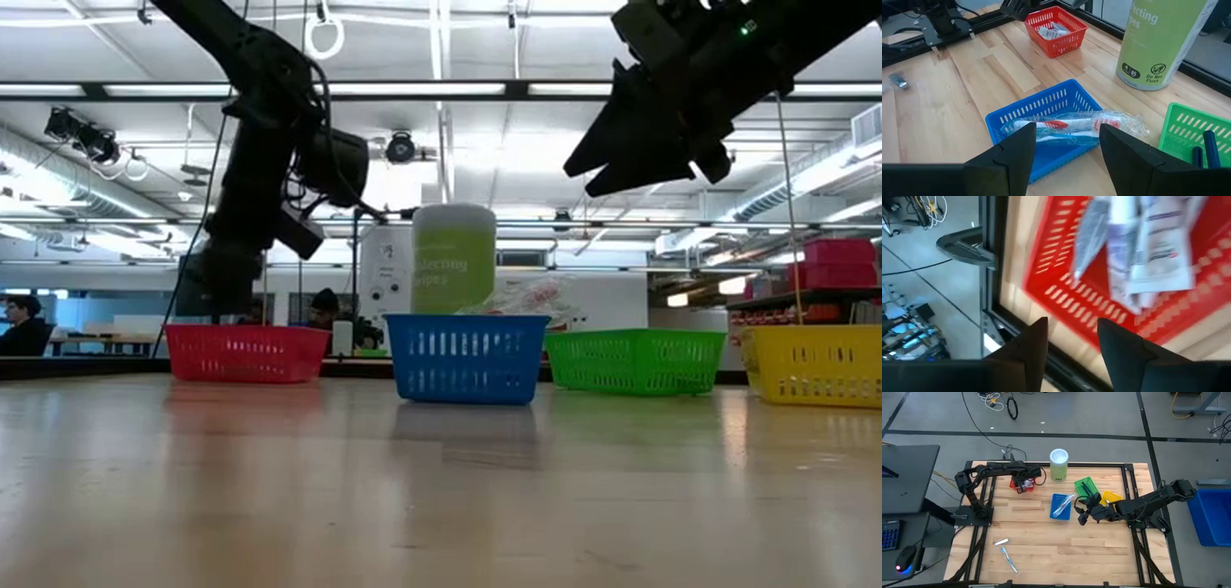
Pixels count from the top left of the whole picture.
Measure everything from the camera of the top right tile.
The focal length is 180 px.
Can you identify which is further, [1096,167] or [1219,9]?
[1219,9]

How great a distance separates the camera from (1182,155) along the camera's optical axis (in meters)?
0.257

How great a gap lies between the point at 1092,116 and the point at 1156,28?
168 mm

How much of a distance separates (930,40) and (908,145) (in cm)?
31.5

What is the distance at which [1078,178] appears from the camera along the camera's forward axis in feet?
0.808

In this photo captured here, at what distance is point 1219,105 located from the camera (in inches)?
12.33

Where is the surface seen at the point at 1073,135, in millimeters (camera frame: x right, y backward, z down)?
(23, -229, 46)

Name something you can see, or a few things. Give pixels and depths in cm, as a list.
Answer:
- wrapped toothbrush (1072, 126): 22.7 cm

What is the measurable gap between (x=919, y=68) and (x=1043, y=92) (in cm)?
36.5

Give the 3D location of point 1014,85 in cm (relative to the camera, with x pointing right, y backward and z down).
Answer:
(-8.6, -37.8, -2.9)

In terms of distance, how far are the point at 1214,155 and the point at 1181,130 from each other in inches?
1.98

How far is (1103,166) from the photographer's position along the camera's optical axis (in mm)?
256

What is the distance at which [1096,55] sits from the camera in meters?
0.428

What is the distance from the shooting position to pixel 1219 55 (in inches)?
66.75

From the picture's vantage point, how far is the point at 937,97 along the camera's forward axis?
0.369 metres

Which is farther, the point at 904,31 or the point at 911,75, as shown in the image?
the point at 904,31

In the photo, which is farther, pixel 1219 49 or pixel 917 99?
pixel 1219 49

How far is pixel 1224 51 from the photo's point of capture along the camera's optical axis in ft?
5.665
